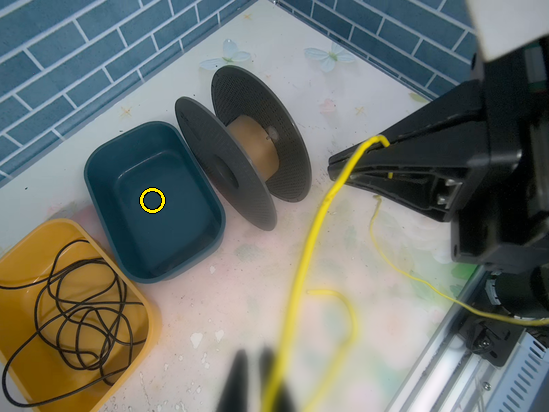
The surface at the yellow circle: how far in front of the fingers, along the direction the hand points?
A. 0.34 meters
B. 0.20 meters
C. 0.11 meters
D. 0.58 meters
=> A
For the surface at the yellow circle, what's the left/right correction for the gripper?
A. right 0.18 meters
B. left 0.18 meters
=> B
